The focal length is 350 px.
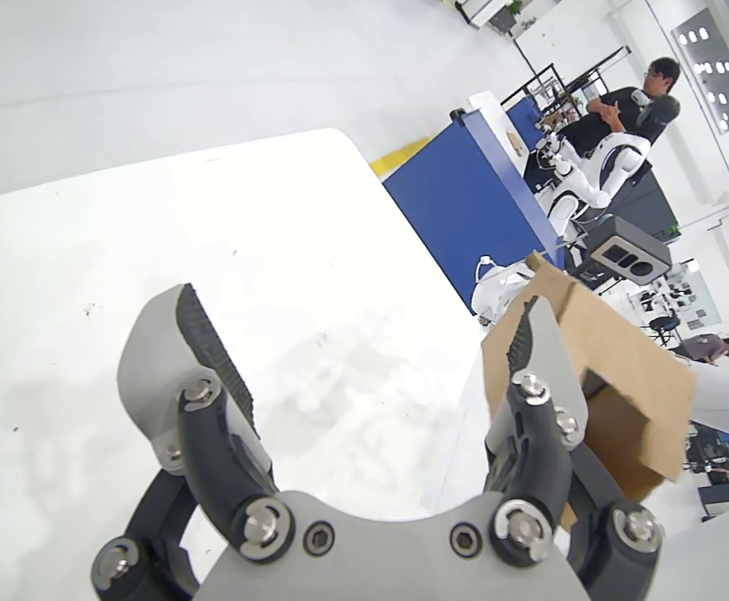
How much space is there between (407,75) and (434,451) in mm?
3527

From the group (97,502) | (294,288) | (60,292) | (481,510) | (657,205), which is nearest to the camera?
(481,510)

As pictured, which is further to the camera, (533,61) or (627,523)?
(533,61)

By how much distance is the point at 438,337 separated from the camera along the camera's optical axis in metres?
0.703

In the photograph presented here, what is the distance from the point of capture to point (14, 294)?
0.300 metres

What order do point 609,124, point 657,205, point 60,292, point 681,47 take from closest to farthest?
1. point 60,292
2. point 609,124
3. point 657,205
4. point 681,47

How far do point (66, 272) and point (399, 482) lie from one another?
471 millimetres

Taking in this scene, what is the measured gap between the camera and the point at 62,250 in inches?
13.32

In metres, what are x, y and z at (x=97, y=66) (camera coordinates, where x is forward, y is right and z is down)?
(1.207, -0.947, -0.827)

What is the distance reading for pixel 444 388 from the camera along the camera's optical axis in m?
0.651

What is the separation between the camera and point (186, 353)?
9.1 centimetres

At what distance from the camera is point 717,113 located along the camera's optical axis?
15.420ft

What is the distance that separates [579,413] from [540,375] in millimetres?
13

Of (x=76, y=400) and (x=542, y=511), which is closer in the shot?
(x=542, y=511)

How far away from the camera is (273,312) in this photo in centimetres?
47.1

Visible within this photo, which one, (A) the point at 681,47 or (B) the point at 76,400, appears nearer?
(B) the point at 76,400

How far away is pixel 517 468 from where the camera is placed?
73 millimetres

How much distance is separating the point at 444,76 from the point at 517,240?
3.654m

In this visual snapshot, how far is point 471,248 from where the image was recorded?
1170 mm

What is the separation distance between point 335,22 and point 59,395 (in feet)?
10.547

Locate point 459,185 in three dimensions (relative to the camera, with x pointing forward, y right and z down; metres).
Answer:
(1.095, 0.307, -0.374)

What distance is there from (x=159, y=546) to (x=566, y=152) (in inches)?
117.63

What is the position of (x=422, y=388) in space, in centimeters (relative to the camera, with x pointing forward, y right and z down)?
(60.9, 10.3, 15.6)
